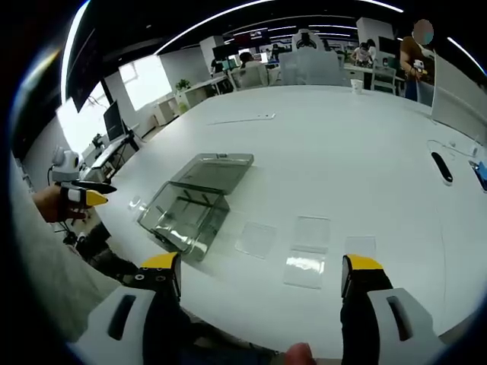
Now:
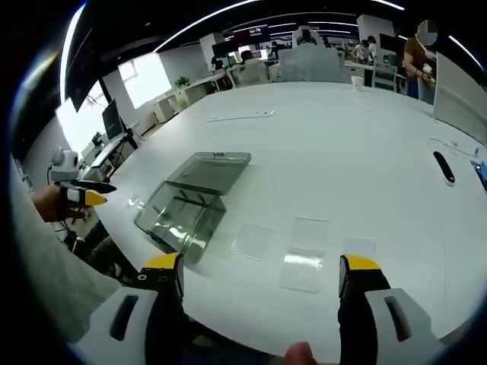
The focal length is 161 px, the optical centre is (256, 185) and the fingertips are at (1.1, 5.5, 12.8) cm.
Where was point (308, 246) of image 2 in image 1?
[311, 244]
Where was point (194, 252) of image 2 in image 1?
[198, 251]
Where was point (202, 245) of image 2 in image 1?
[206, 244]
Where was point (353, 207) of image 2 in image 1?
[353, 206]
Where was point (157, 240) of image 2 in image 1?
[161, 240]
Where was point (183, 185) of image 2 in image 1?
[187, 185]
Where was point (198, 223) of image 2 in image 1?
[203, 223]
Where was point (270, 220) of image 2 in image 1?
[273, 219]
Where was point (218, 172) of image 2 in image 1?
[221, 173]
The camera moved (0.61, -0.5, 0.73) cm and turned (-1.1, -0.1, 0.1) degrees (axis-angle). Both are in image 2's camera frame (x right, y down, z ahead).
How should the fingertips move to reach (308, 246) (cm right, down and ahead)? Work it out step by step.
Match in image 1: (311, 244)
Lens distortion: small
Without the rotation = (311, 244) rotated by (1.1, 0.1, -0.1) degrees = (311, 240)
Parallax in y = 240 − 246 = -6 px, too small to triangulate
Estimated depth ≈ 20.0 cm
Right of the camera ≈ 7.2 cm
Down from the camera ≈ 8.4 cm
From the fingertips = (right, down, depth) − fingertips = (7.2, 8.4, 20.0) − (1.1, 5.5, 12.8) = (6.1, 2.9, 7.2) cm
Between the fingers? no
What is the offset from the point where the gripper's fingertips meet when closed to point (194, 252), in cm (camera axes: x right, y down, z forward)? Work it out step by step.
Match in image 1: (198, 251)
Lens distortion: too large to triangulate
Estimated depth ≈ 20.6 cm
Right of the camera ≈ -9.0 cm
Down from the camera ≈ 9.8 cm
From the fingertips = (right, down, depth) − fingertips = (-9.0, 9.8, 20.6) − (1.1, 5.5, 12.8) = (-10.1, 4.3, 7.8) cm
Between the fingers? no
